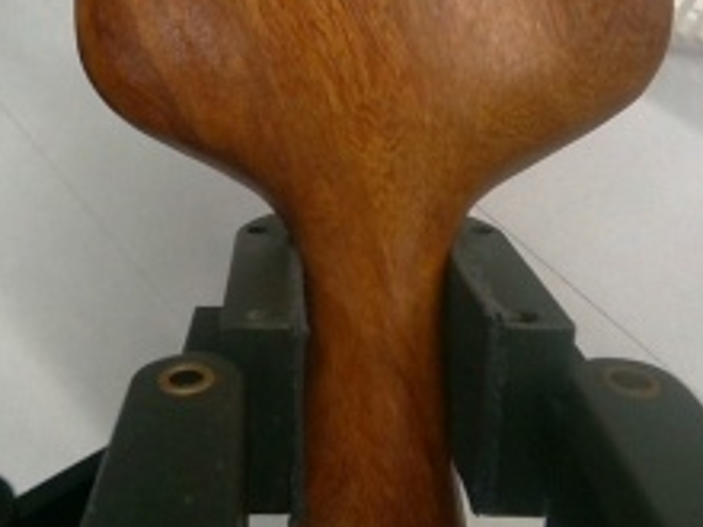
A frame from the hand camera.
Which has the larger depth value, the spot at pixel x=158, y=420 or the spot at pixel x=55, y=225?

The spot at pixel x=55, y=225 lies farther out.

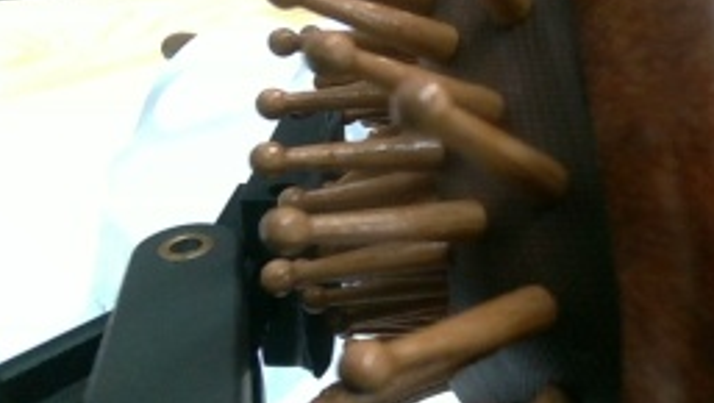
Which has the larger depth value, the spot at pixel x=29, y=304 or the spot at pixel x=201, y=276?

The spot at pixel x=29, y=304 lies farther out.

